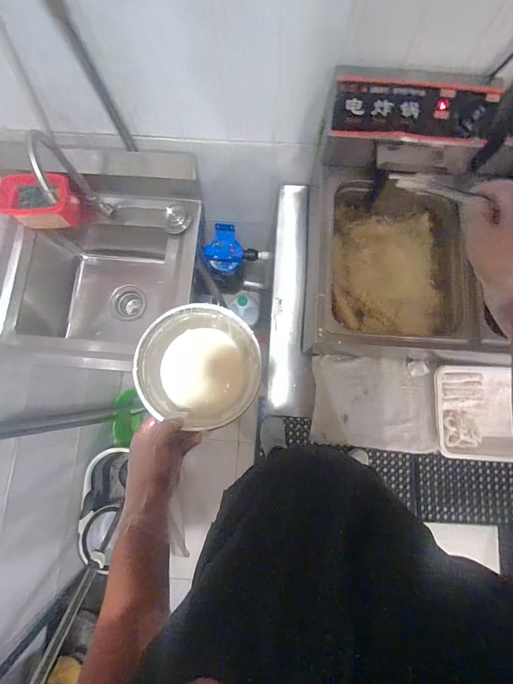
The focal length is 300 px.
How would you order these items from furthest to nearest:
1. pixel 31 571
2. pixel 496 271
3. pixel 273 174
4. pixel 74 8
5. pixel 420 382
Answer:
pixel 31 571 > pixel 273 174 > pixel 420 382 > pixel 74 8 > pixel 496 271

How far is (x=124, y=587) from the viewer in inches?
14.07

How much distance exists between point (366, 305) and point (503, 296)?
296mm

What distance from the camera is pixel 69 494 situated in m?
1.14

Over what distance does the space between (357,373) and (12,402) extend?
934 mm

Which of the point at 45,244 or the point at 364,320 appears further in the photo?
the point at 45,244

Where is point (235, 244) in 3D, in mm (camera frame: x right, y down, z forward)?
(-76, -346, 1066)

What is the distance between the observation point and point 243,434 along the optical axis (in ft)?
4.82

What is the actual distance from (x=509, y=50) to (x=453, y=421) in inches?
25.82

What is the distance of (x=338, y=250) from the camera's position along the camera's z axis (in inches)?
24.65

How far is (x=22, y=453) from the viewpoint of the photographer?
2.978 feet

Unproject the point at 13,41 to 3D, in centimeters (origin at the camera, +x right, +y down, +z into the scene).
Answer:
(-42.0, -52.0, 52.1)

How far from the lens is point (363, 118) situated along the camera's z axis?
1.705ft

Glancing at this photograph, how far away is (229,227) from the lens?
1043mm

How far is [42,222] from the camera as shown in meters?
0.77

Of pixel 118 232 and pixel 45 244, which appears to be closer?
pixel 45 244

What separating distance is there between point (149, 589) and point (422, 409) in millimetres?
610

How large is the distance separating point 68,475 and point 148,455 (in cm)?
98.6

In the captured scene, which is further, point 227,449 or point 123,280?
point 227,449

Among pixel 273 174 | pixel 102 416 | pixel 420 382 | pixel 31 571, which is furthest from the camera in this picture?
pixel 102 416

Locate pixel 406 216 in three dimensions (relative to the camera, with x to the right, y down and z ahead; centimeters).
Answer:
(32.3, -27.0, 64.8)

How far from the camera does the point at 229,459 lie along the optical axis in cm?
142.2

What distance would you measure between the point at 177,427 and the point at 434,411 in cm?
56.2
